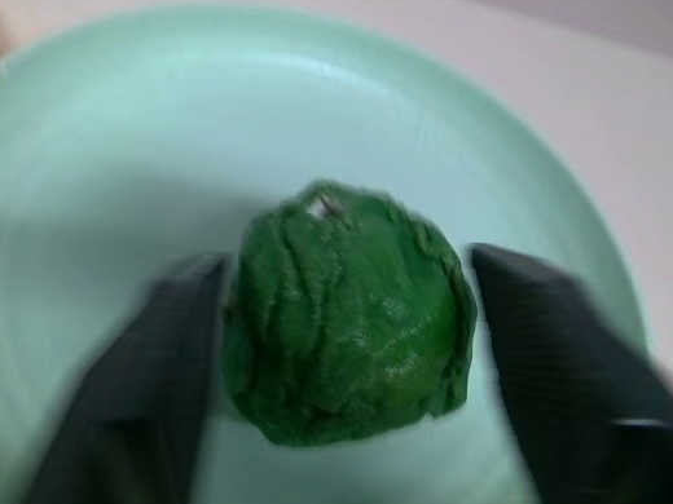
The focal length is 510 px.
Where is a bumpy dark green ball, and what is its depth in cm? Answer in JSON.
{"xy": [344, 312], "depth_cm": 8.9}
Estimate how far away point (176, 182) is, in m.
0.163
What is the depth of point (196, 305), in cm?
7.9
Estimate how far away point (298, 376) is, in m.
0.089
